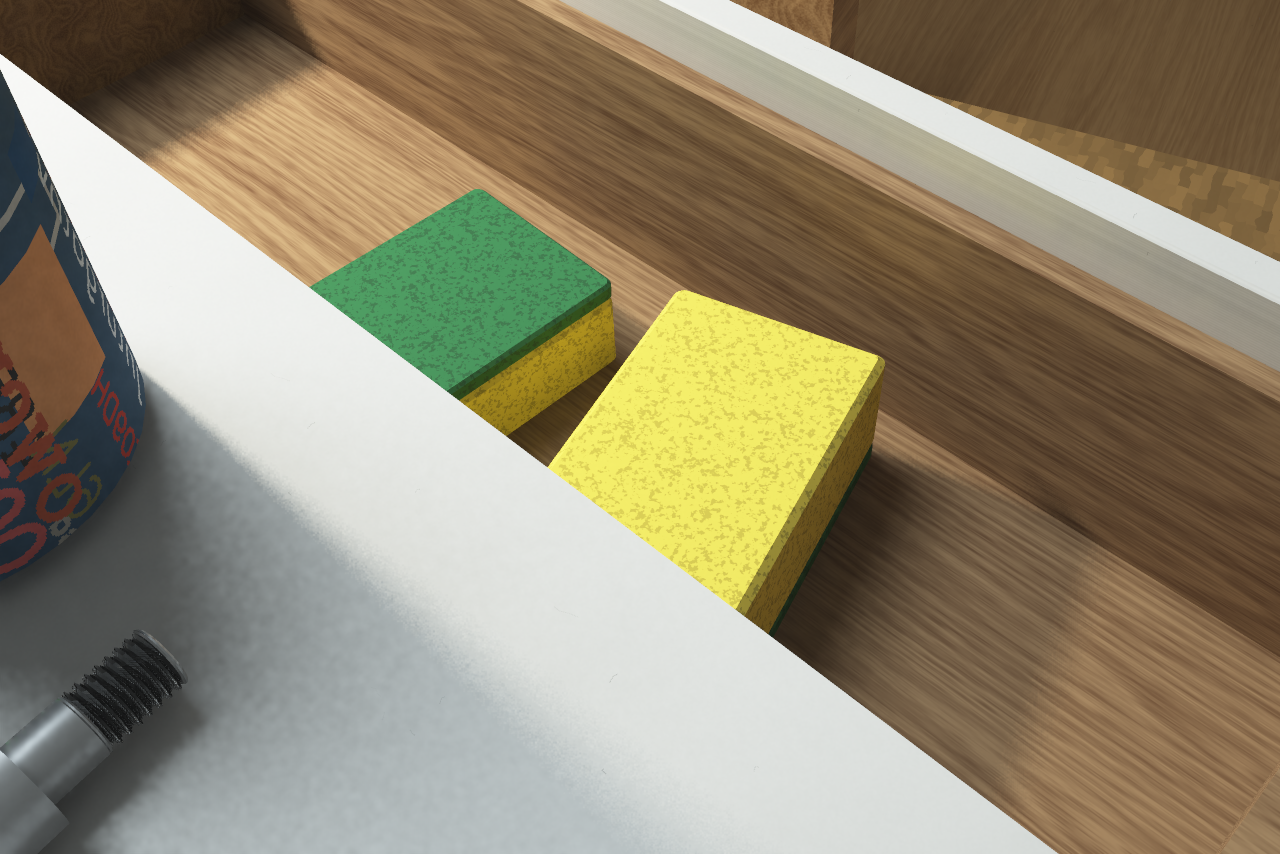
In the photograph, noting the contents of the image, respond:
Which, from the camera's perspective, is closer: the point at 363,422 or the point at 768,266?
the point at 363,422

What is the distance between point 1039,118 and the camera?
2.371 m

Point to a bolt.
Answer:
(78, 738)

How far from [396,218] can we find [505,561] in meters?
0.243

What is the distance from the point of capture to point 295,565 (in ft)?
0.758

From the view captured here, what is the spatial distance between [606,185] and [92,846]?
0.883 ft

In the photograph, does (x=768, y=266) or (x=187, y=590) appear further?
(x=768, y=266)

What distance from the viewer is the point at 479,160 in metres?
0.466

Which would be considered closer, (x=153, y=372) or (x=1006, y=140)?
(x=153, y=372)

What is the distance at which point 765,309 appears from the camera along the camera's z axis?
39.7 cm

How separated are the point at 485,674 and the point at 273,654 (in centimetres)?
3.6

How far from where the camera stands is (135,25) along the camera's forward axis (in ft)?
1.636

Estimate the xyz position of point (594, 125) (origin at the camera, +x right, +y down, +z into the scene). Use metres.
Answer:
(-0.014, -0.091, 0.404)

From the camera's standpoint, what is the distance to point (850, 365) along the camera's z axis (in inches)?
13.48

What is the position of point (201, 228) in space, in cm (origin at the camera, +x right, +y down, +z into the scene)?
(-9.6, -4.3, 29.0)

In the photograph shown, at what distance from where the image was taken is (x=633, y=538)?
233 mm

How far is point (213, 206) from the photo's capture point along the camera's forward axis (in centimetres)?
45.4

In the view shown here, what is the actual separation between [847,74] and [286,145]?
22.7 cm
